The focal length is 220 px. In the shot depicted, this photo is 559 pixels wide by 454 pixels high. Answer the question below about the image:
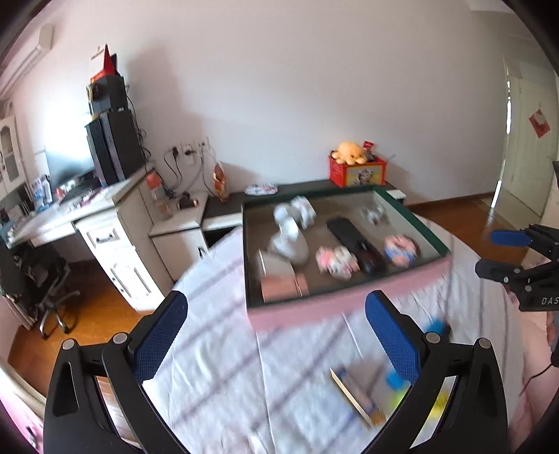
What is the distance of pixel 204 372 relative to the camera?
0.193 meters

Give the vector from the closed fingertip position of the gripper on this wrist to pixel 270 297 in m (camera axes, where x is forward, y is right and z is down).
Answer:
(0.090, -0.004, 0.037)

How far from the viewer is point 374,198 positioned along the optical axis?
42.8 cm

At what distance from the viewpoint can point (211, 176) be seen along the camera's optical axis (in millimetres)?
1286

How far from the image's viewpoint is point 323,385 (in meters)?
0.175

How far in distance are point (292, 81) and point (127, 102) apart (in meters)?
0.984

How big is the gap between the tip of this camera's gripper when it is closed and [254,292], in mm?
109

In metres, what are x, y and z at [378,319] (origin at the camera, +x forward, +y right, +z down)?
(0.090, 0.051, 0.044)

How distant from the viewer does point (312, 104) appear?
1.131 meters

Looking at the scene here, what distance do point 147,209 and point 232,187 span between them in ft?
1.833

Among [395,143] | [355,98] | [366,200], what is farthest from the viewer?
[395,143]

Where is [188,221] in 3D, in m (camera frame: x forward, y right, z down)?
(1.046, -0.445, -0.041)

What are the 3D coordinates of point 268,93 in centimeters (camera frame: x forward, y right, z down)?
(106.6, -3.5, -78.6)

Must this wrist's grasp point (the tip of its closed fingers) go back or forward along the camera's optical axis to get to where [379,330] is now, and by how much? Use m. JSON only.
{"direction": "back", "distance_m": 0.043}

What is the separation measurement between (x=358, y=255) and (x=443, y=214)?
6.550 feet

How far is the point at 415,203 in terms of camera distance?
5.451ft

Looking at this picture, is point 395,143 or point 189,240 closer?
point 189,240

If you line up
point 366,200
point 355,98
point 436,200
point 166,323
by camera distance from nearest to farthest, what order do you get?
point 166,323
point 366,200
point 355,98
point 436,200

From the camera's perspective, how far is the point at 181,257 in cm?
111.2

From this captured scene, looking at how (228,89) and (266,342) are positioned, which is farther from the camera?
(228,89)

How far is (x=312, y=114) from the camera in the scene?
1167 millimetres

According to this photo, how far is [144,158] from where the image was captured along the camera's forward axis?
3.503 feet

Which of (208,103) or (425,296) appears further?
(208,103)

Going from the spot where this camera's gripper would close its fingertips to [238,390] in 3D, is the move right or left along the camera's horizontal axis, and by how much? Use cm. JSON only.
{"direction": "left", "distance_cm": 3.7}

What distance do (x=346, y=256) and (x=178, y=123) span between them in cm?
122.2

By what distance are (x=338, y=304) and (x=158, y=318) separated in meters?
0.200

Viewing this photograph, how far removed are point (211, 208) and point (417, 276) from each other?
113.9 cm
